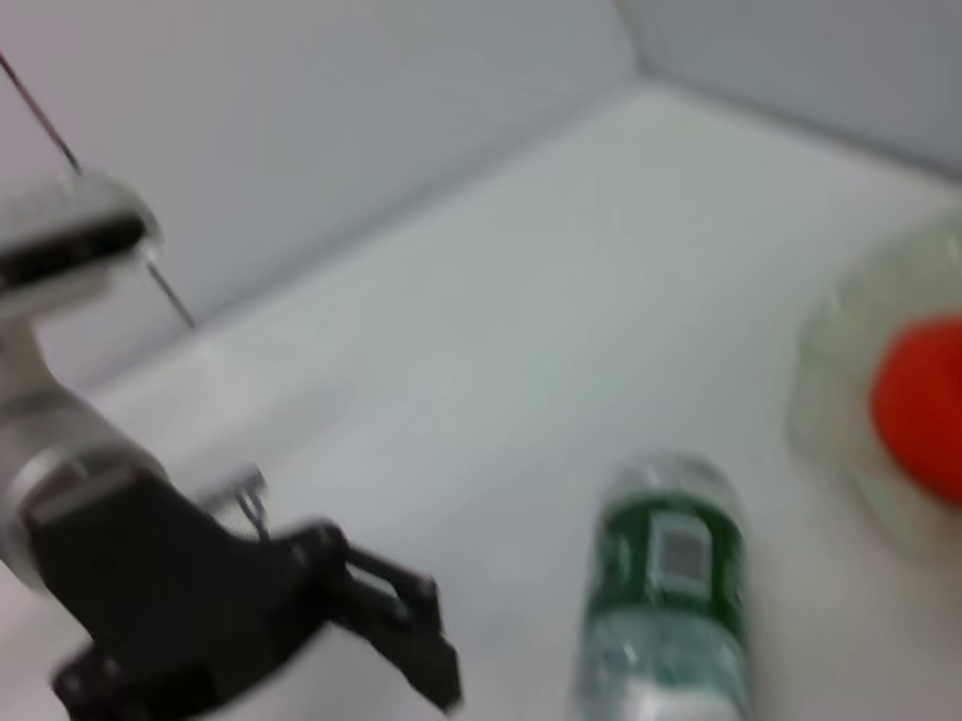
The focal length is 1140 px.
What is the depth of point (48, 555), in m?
0.367
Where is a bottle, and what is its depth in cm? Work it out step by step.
Pixel: (665, 627)
Edges: (589, 587), (743, 587)
Size in pixels = 743 - 589 = 154 px
True size ≈ 5.5 cm
Depth = focal length · true size / size in pixels = 1140 · 5.5 / 154 = 40.7 cm
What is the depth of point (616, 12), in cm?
90.0
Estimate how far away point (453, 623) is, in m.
0.503
